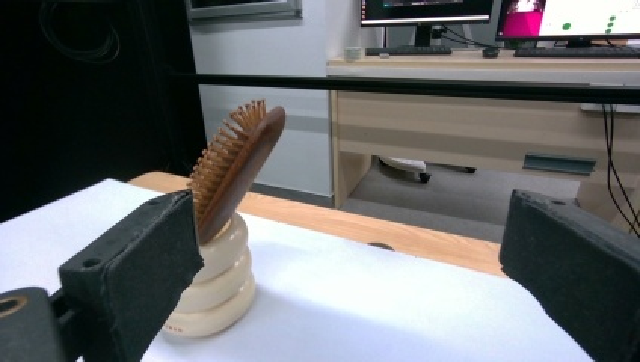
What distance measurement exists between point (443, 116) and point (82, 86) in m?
1.451

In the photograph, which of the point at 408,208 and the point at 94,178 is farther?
the point at 408,208

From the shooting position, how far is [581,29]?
48.61 inches

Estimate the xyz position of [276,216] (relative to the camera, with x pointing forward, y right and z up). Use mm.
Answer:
(534, -69, -58)

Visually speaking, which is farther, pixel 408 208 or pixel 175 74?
pixel 408 208

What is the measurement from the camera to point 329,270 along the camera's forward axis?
0.388 meters

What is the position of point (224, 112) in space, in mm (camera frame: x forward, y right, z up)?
(1755, -509, 366)

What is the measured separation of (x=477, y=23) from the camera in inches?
56.50

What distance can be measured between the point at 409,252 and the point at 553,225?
1.258 feet

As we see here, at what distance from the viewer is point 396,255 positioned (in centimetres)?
40.7

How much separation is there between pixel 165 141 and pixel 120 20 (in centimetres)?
52.8

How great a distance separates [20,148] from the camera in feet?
3.843

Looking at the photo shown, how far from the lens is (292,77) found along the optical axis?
3.837 ft

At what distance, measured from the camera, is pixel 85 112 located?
52.25 inches

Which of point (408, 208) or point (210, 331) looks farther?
point (408, 208)

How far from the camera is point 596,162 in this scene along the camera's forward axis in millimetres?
1133

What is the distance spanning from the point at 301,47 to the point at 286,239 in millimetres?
1152
